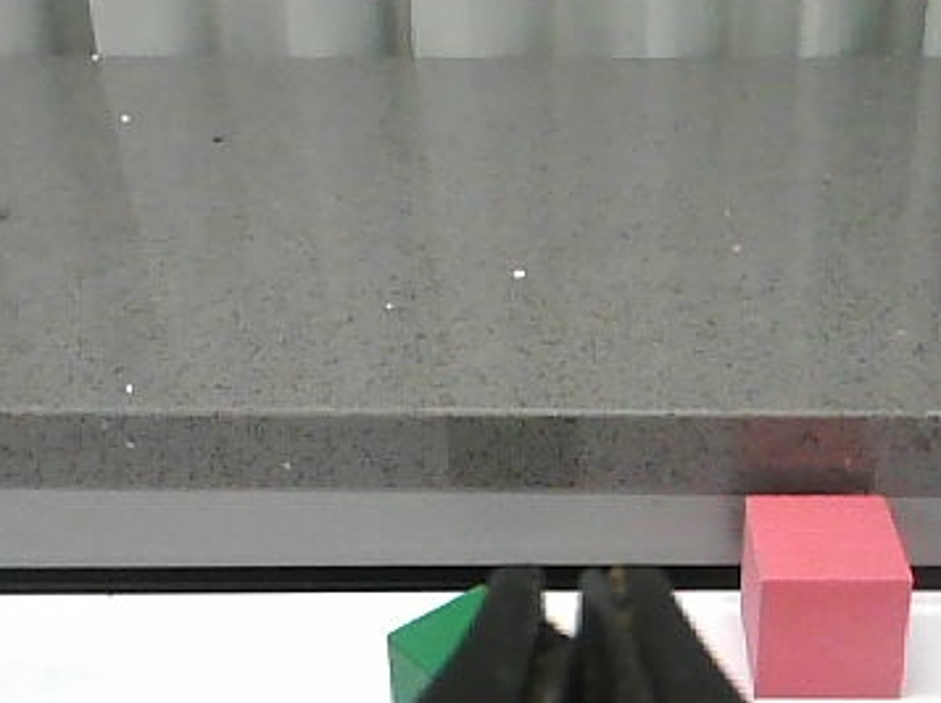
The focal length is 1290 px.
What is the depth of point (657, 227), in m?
0.743
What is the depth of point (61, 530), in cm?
58.8
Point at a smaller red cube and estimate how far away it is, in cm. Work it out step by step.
Position in the image: (828, 572)
Edge pixels: (826, 496), (826, 696)
Size in the image = 696 - 496 = 200 px
Physical size ≈ 8.2 cm
Depth = focal length · physical size / size in the image = 1290 · 8.2 / 200 = 52.9 cm
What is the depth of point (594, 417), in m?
0.551
